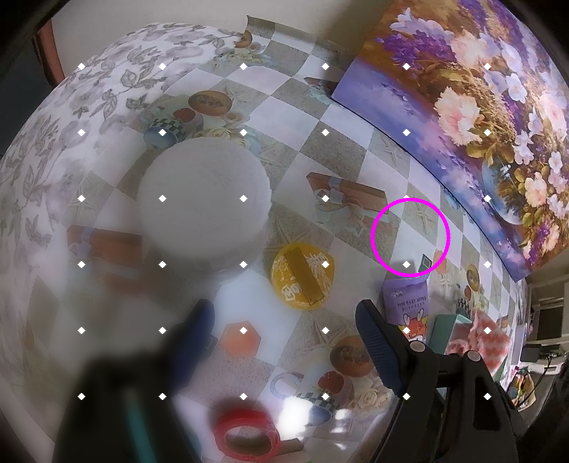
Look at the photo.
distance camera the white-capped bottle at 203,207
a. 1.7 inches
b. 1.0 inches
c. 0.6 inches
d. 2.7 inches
d
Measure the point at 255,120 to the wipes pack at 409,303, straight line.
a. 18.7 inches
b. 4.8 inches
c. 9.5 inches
c
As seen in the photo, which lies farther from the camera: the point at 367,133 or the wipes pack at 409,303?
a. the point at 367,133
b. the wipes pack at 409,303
a
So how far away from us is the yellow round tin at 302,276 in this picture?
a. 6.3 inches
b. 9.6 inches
a
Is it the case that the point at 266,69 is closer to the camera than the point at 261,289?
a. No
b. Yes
a
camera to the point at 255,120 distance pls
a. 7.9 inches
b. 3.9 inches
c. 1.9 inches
a
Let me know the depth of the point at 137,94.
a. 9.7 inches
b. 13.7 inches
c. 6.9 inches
c
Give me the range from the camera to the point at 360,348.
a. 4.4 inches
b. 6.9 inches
b
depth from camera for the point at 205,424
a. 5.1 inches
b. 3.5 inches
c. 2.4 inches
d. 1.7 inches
a
